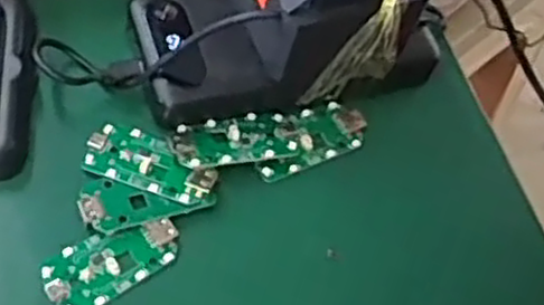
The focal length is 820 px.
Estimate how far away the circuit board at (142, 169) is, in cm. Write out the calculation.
Opposite edges: (87, 141), (215, 184)
Real size ≈ 6.6 cm
Apparent size = sqrt((215 - 87)^2 + (184 - 141)^2) = 135 px
Depth = focal length * real size / apparent size = 820 * 6.6 / 135 = 40.1 cm
